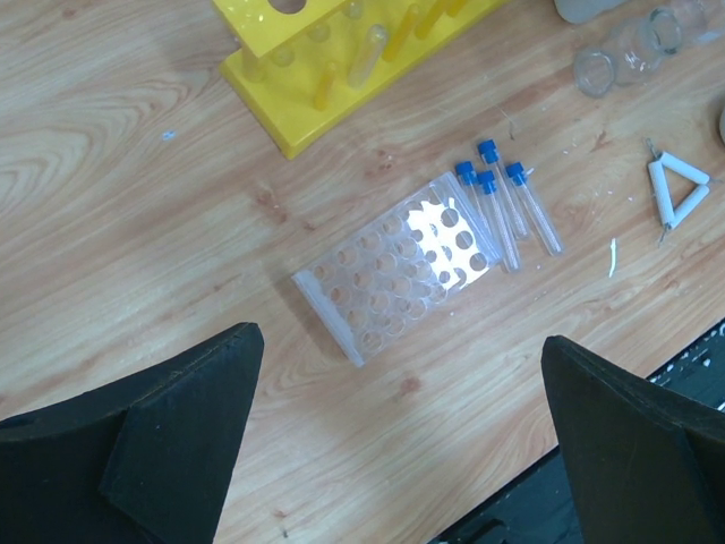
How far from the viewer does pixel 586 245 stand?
402 mm

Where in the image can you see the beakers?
(604,70)

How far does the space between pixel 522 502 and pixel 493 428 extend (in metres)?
0.068

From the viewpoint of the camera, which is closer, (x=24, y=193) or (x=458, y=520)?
(x=24, y=193)

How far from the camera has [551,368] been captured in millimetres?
135

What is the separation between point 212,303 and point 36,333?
107mm

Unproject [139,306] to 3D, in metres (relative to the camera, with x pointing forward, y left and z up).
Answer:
(0.337, 0.147, -0.023)

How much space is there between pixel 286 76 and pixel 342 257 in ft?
0.428

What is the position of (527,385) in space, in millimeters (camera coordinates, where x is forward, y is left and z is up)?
(391, -136, -94)

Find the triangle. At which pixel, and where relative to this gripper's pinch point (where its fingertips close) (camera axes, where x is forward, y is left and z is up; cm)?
(677, 187), offset (27.0, -27.4, 9.7)

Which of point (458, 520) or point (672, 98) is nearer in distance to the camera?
point (458, 520)

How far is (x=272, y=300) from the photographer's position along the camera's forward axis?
35.3 cm

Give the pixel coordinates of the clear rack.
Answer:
[400,266]

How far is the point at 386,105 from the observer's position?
14.56 inches

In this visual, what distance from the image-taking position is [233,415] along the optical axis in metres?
0.130

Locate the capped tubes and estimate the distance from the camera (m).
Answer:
[502, 204], 0.381 m

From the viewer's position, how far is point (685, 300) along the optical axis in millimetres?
422

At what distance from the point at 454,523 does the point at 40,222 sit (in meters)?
0.366

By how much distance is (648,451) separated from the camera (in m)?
0.079

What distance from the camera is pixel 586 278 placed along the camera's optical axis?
40.2 cm

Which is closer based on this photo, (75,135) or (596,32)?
(75,135)
